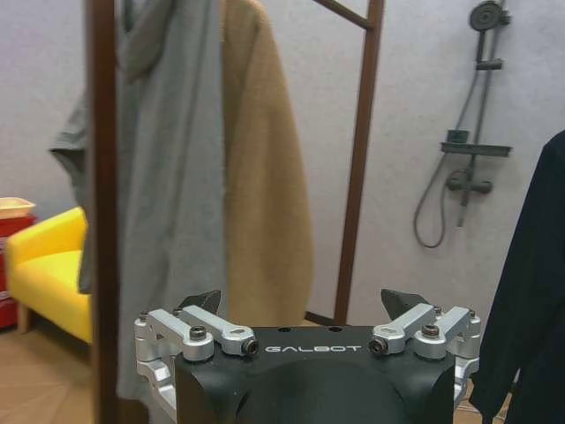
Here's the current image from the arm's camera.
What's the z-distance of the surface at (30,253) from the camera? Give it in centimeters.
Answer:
164.5 cm
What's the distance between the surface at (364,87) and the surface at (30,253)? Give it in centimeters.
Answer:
167.0 cm
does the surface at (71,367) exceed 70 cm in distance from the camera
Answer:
yes
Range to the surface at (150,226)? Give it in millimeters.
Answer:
458 mm
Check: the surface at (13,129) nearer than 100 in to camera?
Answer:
yes
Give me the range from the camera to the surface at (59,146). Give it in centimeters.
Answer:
43.0 cm
